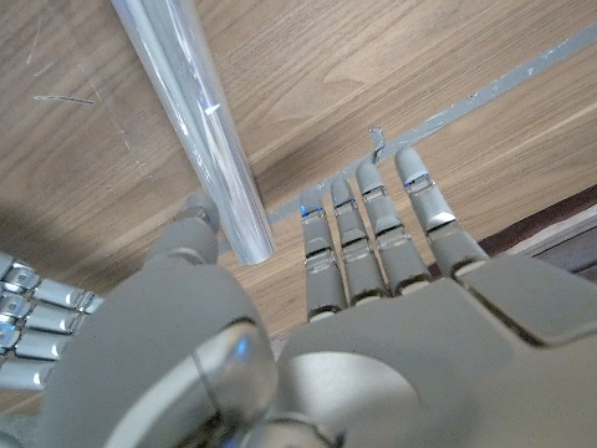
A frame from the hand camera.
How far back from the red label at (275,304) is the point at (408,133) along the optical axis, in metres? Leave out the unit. no red label visible
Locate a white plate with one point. not in the image
